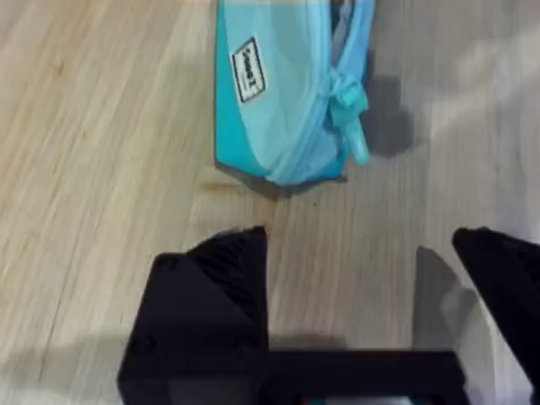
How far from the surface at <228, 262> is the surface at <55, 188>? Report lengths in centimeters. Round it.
around 12 cm

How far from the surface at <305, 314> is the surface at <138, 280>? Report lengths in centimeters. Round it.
around 9 cm

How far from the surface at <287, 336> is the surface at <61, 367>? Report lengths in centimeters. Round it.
around 11 cm

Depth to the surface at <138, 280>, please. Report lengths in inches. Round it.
around 8 in

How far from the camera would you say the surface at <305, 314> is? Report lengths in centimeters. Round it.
around 22 cm

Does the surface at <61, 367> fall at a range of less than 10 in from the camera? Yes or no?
yes

